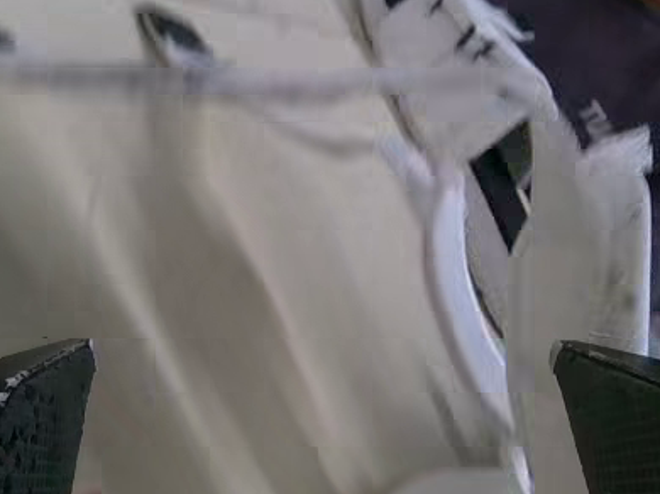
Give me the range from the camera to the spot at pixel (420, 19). 42.2 cm
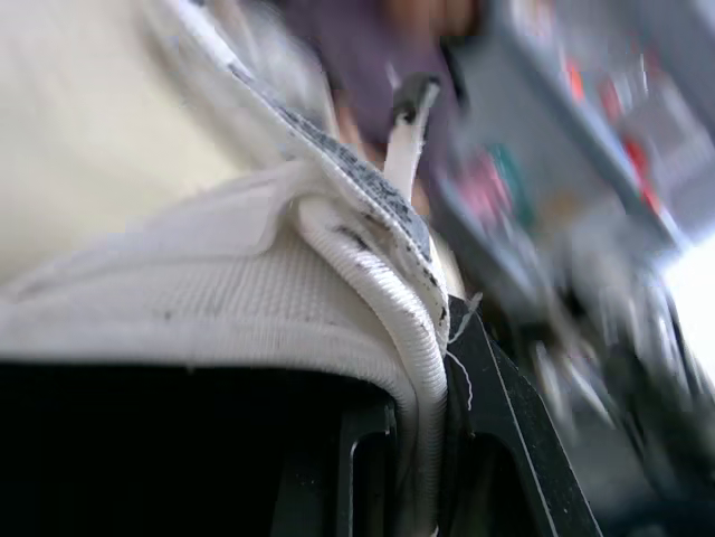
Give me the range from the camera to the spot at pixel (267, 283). 6.5 cm
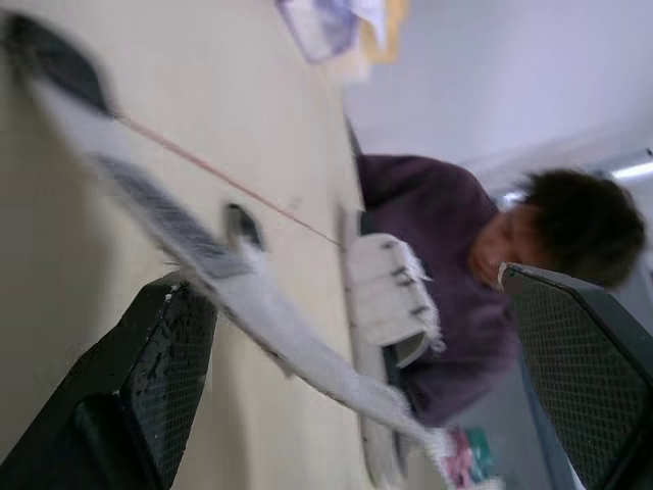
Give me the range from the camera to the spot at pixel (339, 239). 39.5 cm
